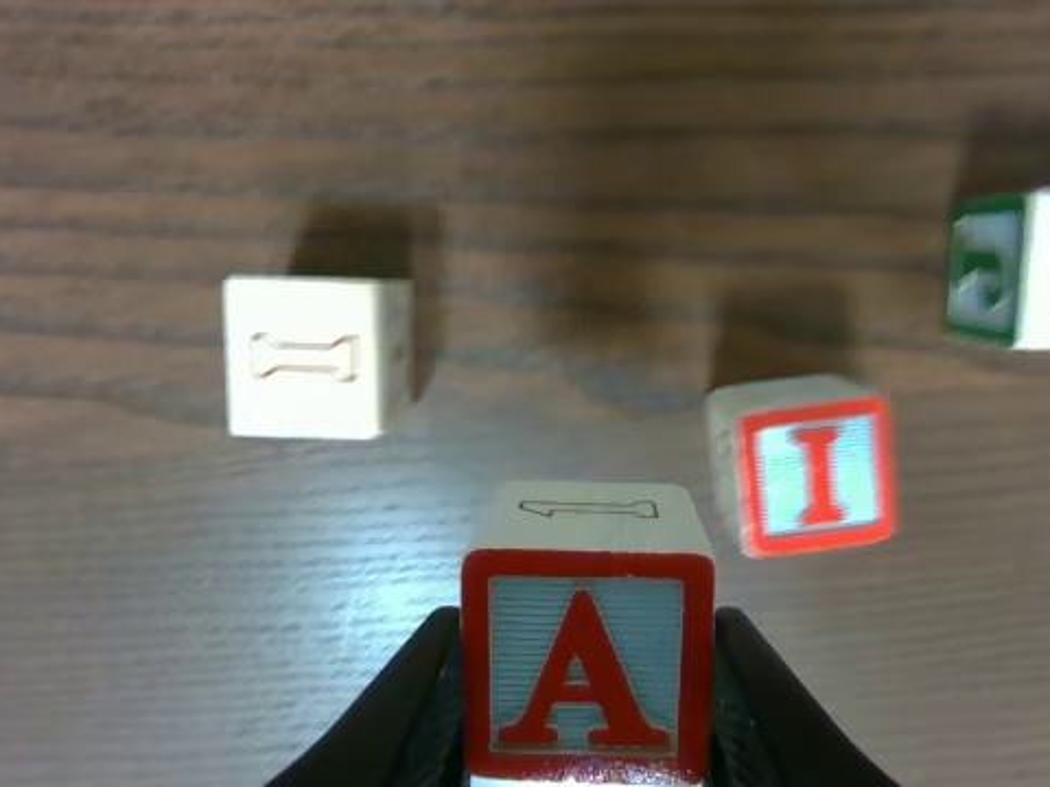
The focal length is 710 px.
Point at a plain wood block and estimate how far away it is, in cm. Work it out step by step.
Pixel: (316, 357)
Opposite edges: (318, 278), (318, 438)
Apparent span = 438 - 278 = 160 px
True span ~ 3.0 cm
Depth = focal length * true span / apparent span = 710 * 3.0 / 160 = 13.3 cm
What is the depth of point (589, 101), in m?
0.156
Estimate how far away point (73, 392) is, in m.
0.165
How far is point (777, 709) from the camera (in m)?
0.066
